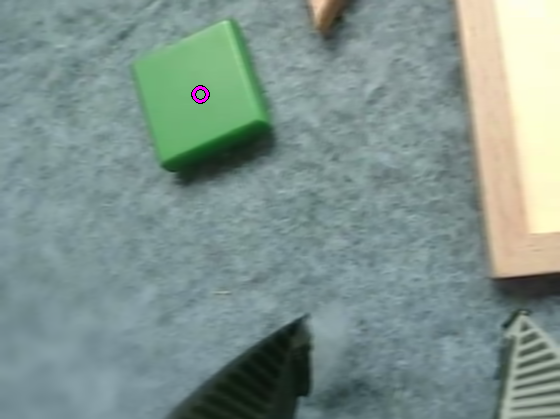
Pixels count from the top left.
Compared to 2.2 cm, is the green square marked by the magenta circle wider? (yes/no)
yes

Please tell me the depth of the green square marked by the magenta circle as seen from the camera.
14 cm

